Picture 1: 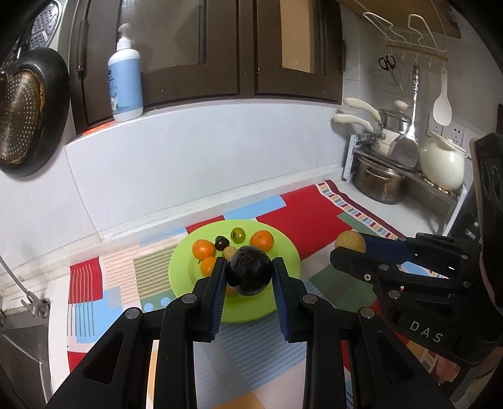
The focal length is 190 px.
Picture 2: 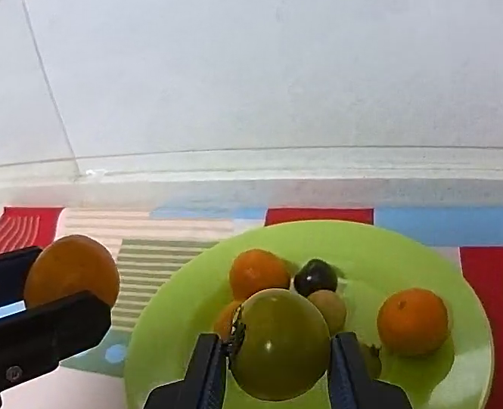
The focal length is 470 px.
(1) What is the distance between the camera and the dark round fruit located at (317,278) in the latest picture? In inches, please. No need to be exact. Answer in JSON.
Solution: {"value_in": 12}
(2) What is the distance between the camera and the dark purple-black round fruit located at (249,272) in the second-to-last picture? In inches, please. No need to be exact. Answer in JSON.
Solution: {"value_in": 4}
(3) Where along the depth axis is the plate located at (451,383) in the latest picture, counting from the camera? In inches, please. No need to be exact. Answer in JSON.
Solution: {"value_in": 9}
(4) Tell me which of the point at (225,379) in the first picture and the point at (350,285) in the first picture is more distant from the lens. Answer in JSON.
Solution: {"value": "point at (350,285) in the first picture"}
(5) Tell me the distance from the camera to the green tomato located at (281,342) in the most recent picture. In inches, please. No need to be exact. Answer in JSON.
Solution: {"value_in": 4}
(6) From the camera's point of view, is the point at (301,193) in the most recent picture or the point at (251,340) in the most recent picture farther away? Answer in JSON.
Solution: {"value": "point at (301,193) in the most recent picture"}
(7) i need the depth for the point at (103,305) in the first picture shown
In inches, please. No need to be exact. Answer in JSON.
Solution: {"value_in": 9}
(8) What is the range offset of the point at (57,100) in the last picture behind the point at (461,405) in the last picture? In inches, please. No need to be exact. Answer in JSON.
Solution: {"value_in": 7}
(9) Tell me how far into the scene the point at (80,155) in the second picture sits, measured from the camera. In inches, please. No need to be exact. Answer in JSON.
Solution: {"value_in": 17}
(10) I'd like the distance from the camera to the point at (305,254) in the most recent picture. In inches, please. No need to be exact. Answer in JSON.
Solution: {"value_in": 13}
